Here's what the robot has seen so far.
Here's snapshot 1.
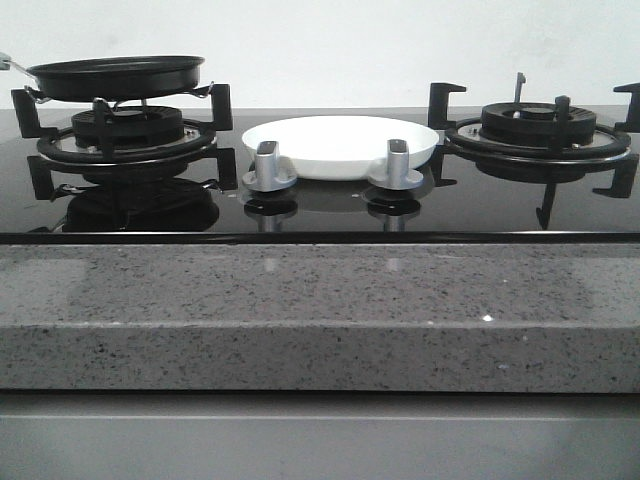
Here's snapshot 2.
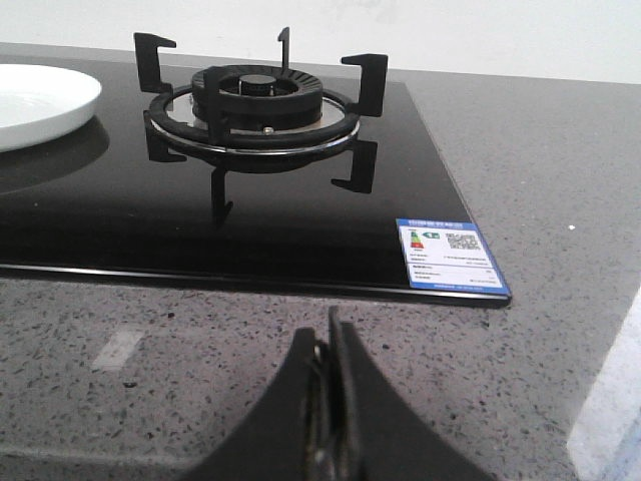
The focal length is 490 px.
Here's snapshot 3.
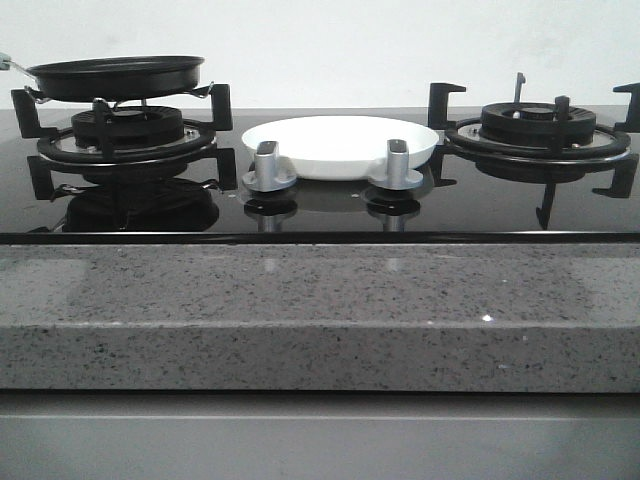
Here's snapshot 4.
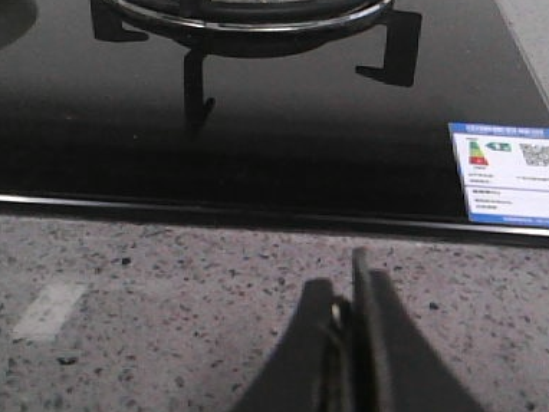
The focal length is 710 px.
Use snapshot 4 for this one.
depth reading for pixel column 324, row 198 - 237 millimeters
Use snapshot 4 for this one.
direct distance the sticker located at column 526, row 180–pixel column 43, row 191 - 165 millimeters
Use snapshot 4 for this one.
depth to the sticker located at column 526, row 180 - 247 millimeters
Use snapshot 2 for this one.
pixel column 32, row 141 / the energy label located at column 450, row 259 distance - 279 millimeters
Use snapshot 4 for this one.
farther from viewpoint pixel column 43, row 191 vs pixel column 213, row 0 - Pixel column 213, row 0
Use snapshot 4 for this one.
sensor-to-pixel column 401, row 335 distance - 92 millimeters
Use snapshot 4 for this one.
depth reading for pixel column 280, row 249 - 225 millimeters
